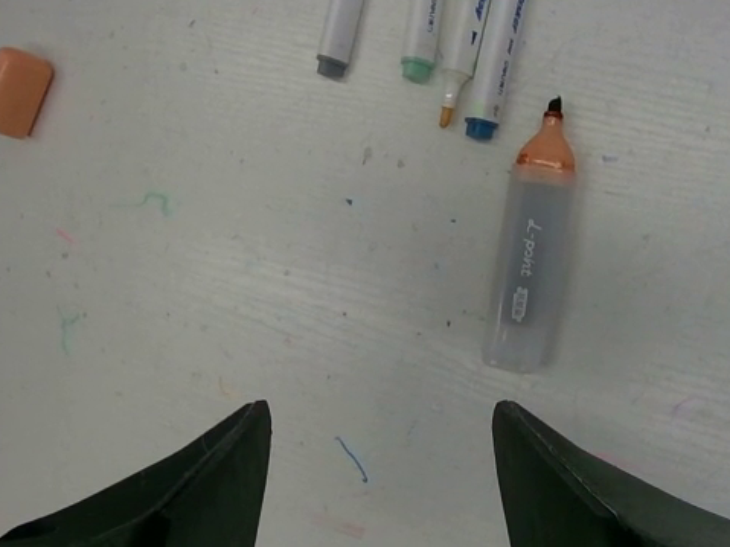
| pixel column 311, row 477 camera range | 11 inches |
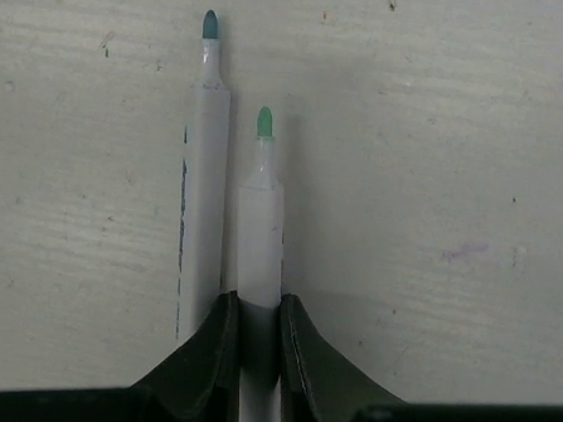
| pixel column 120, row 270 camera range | 6 inches |
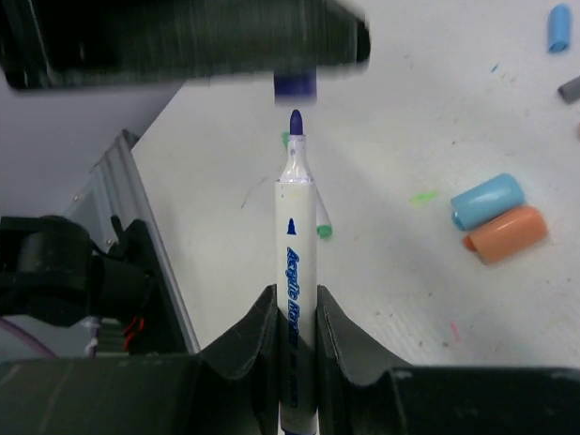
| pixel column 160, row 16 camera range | 4 inches |
